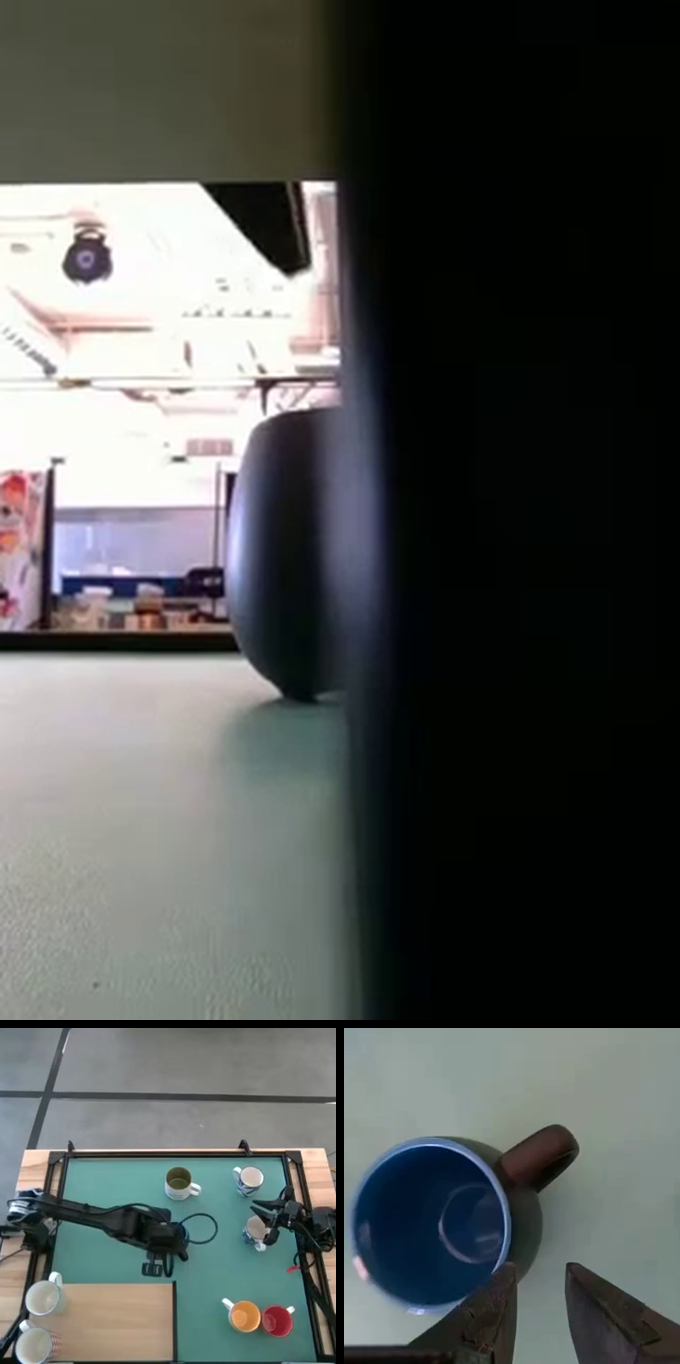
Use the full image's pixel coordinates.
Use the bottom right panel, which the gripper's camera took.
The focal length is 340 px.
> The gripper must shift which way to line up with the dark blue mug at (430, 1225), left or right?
Left
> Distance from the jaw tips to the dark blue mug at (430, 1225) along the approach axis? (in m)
0.107 metres
